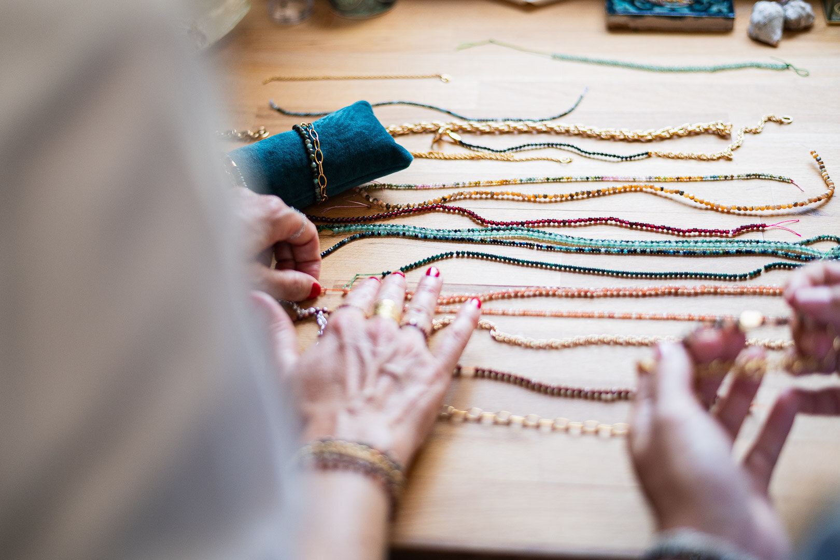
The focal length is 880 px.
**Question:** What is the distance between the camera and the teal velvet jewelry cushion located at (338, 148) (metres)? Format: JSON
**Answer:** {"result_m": 0.707}

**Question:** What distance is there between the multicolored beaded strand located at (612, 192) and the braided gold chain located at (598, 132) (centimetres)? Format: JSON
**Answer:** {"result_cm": 7.4}

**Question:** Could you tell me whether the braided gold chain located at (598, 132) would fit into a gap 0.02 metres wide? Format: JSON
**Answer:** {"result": true}

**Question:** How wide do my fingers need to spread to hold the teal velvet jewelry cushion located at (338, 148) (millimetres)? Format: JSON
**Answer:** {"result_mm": 61}

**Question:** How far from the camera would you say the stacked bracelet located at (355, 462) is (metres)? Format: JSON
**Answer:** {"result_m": 0.523}

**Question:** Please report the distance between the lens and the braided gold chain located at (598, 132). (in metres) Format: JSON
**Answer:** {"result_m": 0.771}

